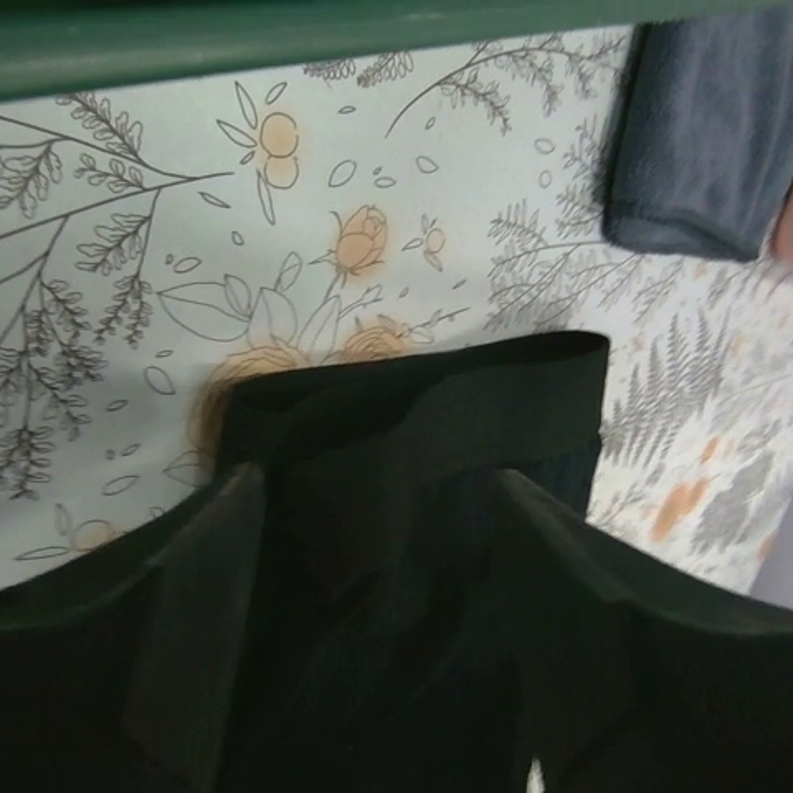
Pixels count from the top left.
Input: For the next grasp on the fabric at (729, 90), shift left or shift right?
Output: right
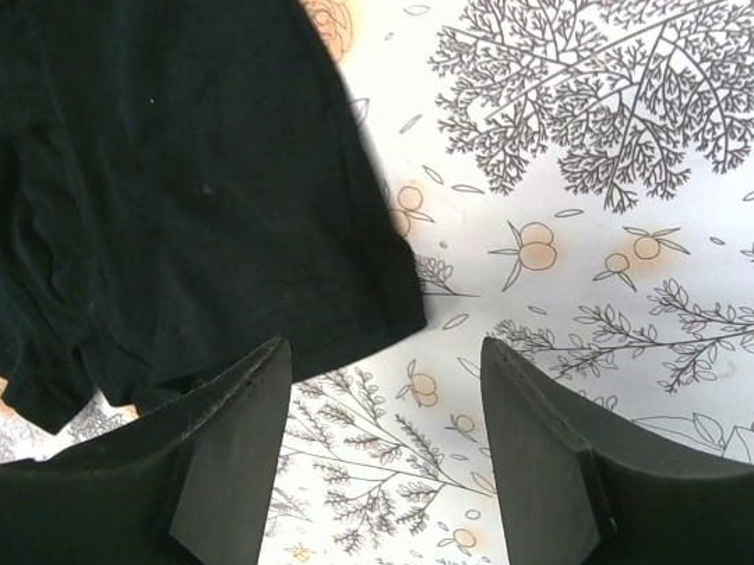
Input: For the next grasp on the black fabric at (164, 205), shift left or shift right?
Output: left
